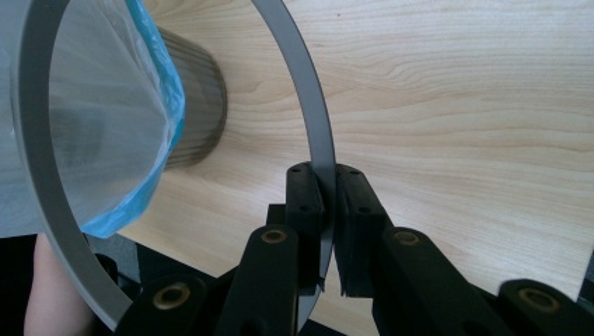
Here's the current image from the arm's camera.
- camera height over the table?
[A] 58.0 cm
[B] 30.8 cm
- [B] 30.8 cm
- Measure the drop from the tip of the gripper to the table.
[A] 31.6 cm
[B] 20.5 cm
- [B] 20.5 cm
